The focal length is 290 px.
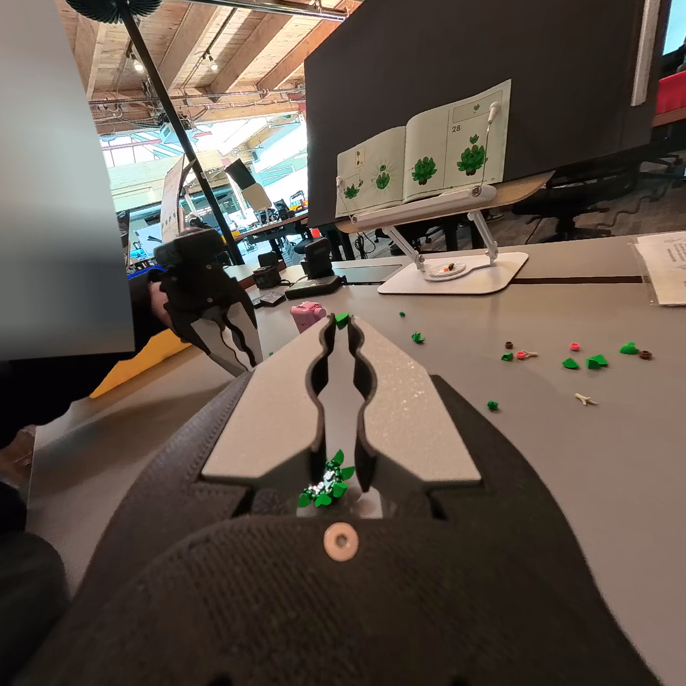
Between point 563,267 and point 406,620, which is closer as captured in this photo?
point 406,620

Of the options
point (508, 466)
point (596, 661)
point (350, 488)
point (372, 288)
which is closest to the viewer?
point (596, 661)

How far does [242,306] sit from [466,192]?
305mm

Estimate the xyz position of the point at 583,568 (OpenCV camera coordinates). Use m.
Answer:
(0.042, 0.039, 0.050)

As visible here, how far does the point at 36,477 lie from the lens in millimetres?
357

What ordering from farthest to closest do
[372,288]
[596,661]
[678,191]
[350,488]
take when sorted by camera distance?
[678,191]
[372,288]
[350,488]
[596,661]

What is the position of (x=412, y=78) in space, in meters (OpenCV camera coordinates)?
(0.093, -0.352, 0.382)

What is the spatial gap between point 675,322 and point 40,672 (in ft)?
1.349

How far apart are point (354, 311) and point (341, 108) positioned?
1.090 ft

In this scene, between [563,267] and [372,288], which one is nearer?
[563,267]

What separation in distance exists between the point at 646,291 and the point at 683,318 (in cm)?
6.3

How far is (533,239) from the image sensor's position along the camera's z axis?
8.305 feet

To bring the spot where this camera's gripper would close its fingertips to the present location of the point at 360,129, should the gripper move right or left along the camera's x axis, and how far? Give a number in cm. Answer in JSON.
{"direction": "right", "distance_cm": 2.7}

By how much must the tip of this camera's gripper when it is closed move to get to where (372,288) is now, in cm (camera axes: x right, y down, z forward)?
(6.1, -9.6, 43.2)

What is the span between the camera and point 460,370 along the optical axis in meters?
0.293

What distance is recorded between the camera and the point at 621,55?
0.833 ft

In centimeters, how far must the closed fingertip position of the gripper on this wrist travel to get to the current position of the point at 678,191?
391.3

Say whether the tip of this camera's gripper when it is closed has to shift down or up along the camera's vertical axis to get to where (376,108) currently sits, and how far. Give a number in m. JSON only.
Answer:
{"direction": "up", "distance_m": 0.334}

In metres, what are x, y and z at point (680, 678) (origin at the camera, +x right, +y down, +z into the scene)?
(0.126, 0.125, 0.108)

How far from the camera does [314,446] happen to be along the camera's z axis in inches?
2.79

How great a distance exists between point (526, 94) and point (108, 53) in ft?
20.603

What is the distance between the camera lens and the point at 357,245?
2.186 metres

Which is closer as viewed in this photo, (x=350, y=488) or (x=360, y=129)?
(x=350, y=488)

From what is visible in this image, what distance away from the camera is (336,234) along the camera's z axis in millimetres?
2824

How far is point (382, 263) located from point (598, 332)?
50.2 centimetres

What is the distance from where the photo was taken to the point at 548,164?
30.1cm

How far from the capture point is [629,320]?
0.919 feet
